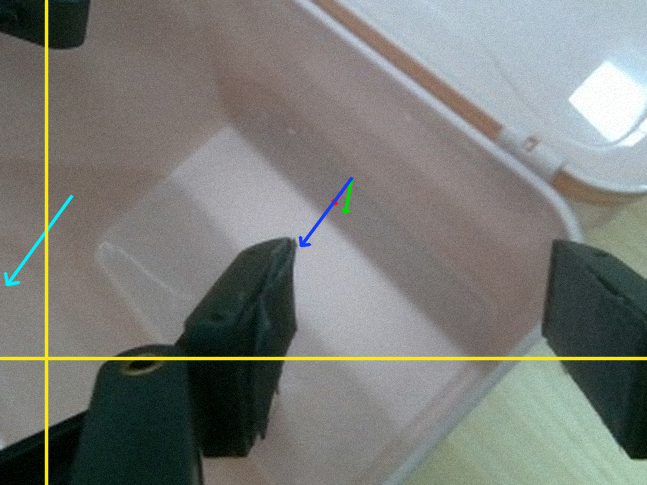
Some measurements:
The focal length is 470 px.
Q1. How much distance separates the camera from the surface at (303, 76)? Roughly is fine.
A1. approximately 239 millimeters

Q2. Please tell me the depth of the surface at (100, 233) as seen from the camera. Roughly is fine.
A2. approximately 297 millimeters

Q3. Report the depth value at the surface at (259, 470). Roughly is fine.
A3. approximately 245 millimeters

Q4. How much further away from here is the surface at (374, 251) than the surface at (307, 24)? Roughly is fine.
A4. approximately 63 millimeters

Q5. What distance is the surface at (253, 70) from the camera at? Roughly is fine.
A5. approximately 272 millimeters

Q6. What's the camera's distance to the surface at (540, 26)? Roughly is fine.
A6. approximately 283 millimeters

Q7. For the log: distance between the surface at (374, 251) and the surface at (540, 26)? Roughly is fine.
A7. approximately 181 millimeters

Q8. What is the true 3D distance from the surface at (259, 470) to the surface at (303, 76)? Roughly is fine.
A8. approximately 202 millimeters

